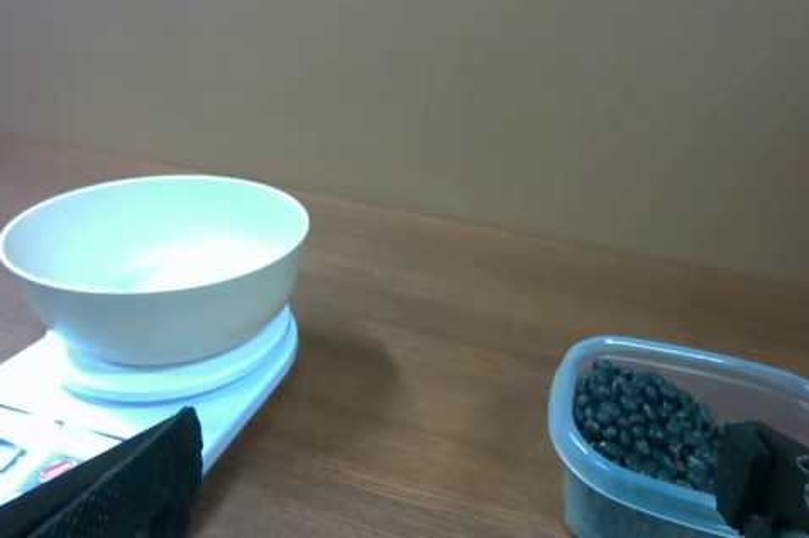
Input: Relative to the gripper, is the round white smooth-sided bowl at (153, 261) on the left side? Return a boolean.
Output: true
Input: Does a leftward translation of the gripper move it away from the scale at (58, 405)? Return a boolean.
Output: false
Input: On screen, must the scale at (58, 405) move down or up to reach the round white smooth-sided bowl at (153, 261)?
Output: up
